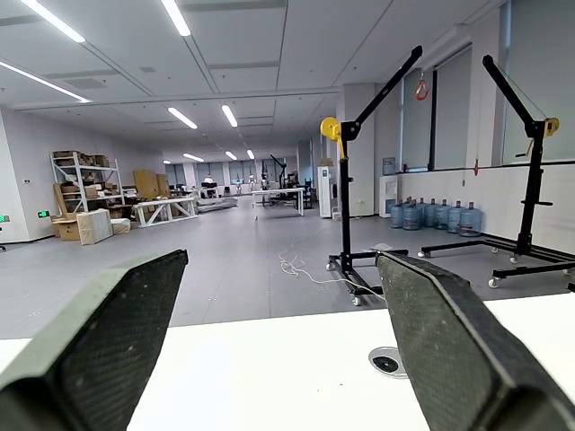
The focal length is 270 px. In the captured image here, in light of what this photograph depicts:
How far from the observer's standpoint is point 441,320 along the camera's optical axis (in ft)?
0.203

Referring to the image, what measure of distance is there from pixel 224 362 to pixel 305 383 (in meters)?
0.112

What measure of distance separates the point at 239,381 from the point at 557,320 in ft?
1.508

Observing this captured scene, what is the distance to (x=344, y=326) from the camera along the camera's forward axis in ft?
1.362

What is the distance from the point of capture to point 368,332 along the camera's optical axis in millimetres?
398

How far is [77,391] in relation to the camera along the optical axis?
4.9 centimetres

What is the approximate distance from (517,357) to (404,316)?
3.3 cm

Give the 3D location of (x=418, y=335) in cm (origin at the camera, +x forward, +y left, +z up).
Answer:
(7.2, -3.5, -2.6)

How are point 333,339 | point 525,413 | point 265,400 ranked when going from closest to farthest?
1. point 525,413
2. point 265,400
3. point 333,339

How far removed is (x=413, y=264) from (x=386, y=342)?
0.341 meters

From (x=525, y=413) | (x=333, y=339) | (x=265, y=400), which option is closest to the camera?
(x=525, y=413)

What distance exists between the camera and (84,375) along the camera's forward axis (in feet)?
0.167

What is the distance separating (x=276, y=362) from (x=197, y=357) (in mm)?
108

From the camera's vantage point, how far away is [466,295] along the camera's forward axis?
6.1cm

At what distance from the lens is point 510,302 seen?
18.03 inches

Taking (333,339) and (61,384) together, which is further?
(333,339)

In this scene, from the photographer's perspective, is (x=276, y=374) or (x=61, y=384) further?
(x=276, y=374)

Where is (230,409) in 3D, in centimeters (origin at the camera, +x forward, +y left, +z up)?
(28.2, 5.8, -17.9)

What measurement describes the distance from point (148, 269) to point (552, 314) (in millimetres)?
563

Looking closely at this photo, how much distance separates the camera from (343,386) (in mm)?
301

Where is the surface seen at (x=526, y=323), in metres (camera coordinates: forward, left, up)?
(0.392, -0.345, -0.127)

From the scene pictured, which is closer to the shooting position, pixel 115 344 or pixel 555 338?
pixel 115 344

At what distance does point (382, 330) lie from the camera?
0.398 meters
